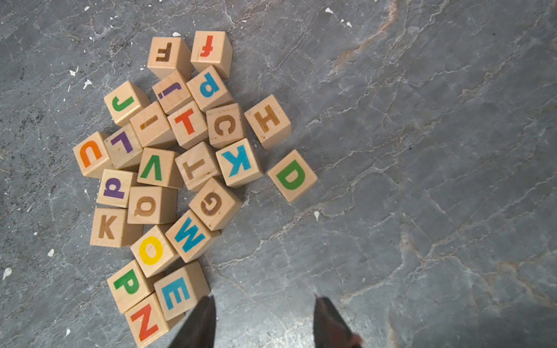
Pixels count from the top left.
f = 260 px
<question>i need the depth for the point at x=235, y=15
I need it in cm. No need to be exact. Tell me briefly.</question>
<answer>Looking through the camera, the point at x=235, y=15 is about 26 centimeters away.</answer>
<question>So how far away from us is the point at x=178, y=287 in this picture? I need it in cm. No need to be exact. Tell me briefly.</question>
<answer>The point at x=178, y=287 is at a depth of 21 centimeters.</answer>
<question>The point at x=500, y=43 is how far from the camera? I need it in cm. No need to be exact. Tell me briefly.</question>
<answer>From the viewpoint of this photo, the point at x=500, y=43 is 23 centimeters away.</answer>
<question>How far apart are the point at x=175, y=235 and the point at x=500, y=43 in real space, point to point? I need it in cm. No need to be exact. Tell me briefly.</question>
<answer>Between the point at x=175, y=235 and the point at x=500, y=43, the distance is 32 centimeters.</answer>
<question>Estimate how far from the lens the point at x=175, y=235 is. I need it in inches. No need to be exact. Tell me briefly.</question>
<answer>The point at x=175, y=235 has a depth from the camera of 8 inches.</answer>
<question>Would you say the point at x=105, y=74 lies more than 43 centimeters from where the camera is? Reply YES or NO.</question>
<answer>NO</answer>
